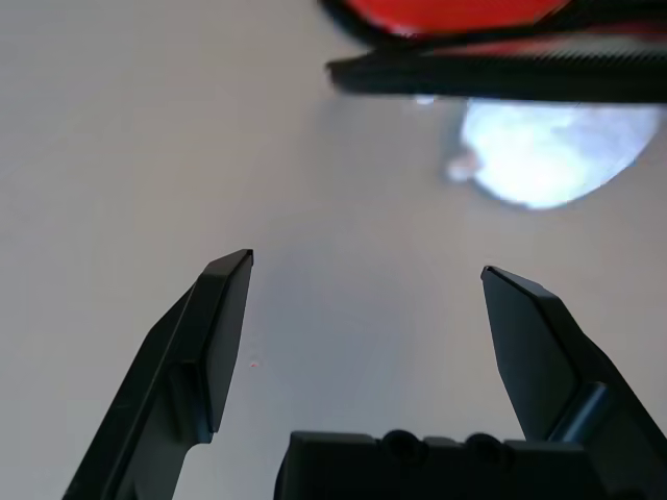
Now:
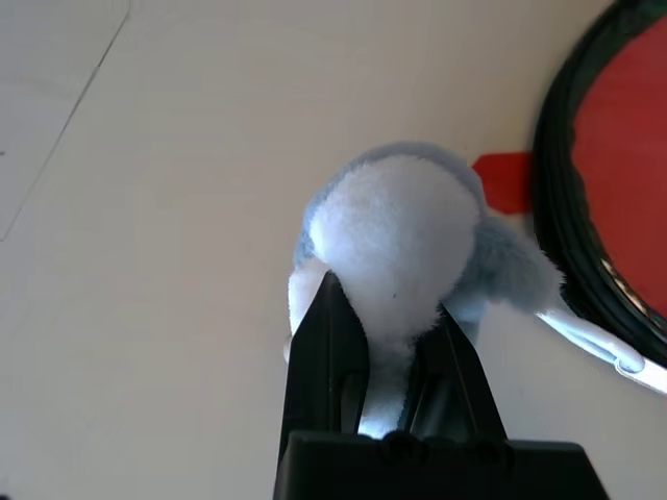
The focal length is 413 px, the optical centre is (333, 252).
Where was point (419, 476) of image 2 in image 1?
on the gripper
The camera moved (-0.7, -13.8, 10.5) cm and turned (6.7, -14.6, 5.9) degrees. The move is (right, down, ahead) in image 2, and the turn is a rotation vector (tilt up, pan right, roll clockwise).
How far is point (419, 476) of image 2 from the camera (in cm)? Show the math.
Same point in image 1: it moves with the camera, so can't triangulate
Depth ≈ 5.6 cm
